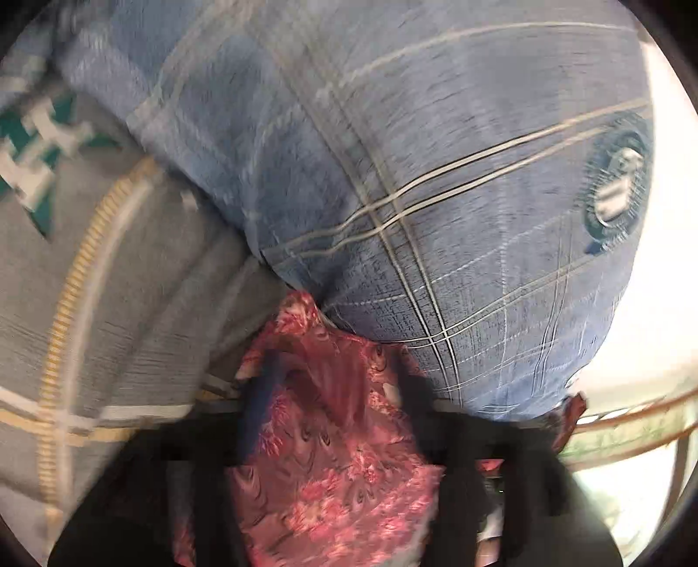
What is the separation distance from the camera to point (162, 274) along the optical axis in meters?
0.10

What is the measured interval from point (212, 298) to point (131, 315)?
0.04m

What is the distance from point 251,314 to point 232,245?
0.122ft

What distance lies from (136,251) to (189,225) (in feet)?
0.10

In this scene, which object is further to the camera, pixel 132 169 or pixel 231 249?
pixel 231 249

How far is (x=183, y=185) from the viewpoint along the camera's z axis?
10.4 cm

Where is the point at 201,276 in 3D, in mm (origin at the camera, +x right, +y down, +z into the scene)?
(-63, -5, 111)

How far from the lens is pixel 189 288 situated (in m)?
0.10

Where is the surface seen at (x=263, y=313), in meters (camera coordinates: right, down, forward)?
(-0.042, 0.015, 0.145)

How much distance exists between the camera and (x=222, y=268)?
12.3cm

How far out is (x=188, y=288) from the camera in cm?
10.4

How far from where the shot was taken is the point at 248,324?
134 millimetres

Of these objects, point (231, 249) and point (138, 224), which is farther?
point (231, 249)

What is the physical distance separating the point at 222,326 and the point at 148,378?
46 millimetres

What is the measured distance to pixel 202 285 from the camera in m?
0.11

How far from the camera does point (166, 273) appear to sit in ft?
0.32

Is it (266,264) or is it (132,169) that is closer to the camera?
(132,169)
